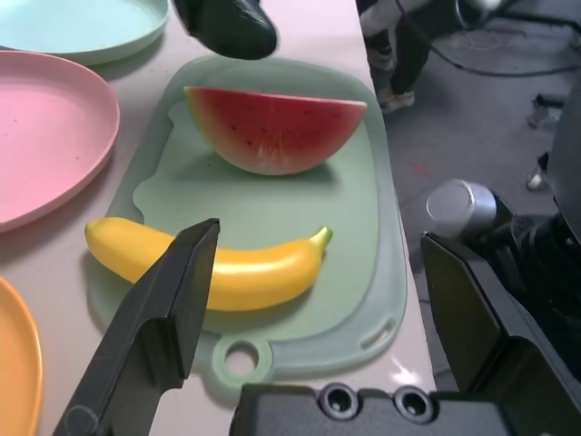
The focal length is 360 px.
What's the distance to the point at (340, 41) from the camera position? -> about 46.4 cm
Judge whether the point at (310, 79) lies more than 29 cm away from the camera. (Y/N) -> Y
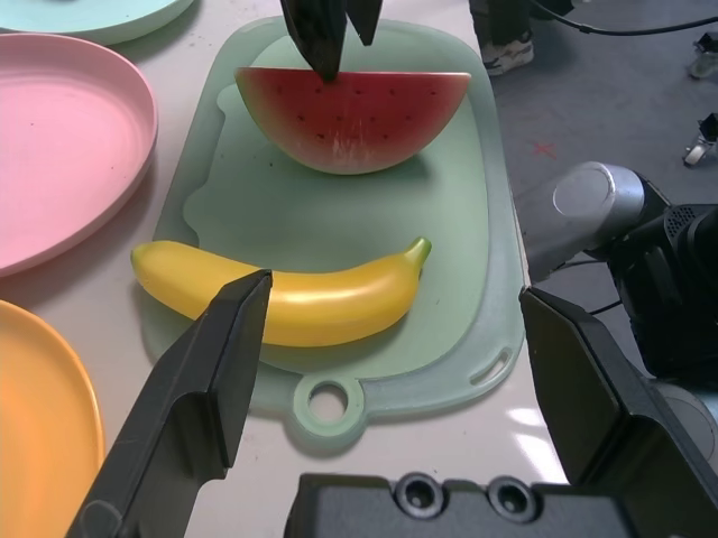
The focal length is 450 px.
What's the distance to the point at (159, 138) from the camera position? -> about 30.3 cm
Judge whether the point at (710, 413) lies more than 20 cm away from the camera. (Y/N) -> Y
